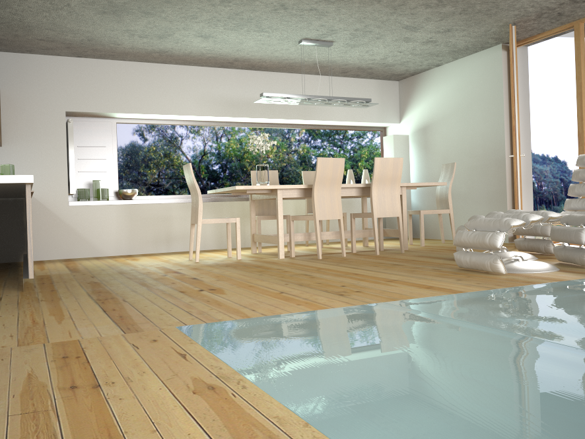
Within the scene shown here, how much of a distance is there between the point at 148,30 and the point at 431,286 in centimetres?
423

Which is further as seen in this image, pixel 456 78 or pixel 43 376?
pixel 456 78

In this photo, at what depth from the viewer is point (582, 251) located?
14.0 feet

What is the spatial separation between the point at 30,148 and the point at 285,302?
16.3 feet

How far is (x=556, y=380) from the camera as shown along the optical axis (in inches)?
65.5

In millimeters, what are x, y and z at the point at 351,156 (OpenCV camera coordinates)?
(937, -994, 9244)

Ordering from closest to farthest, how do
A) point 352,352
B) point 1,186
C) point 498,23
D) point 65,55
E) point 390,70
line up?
point 352,352
point 1,186
point 498,23
point 65,55
point 390,70

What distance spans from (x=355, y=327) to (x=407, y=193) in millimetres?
6394

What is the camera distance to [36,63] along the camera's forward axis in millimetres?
6956

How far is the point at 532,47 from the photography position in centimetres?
2088

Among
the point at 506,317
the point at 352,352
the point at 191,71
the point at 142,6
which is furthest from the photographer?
the point at 191,71

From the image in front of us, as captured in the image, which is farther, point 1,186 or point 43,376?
point 1,186

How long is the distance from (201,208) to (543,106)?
60.5ft

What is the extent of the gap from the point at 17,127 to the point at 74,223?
4.25 feet

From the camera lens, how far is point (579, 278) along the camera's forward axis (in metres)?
3.78

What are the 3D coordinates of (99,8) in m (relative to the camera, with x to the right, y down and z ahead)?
(-1.81, -1.98, 5.48)

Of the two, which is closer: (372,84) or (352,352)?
(352,352)

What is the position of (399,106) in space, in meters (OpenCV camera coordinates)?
(1.67, -1.77, 9.10)

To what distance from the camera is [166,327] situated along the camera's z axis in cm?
264

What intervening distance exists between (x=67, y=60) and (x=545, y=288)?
19.9ft

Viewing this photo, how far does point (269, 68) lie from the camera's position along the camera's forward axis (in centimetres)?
804

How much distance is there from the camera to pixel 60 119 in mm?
7070

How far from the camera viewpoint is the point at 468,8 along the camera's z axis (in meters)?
5.78
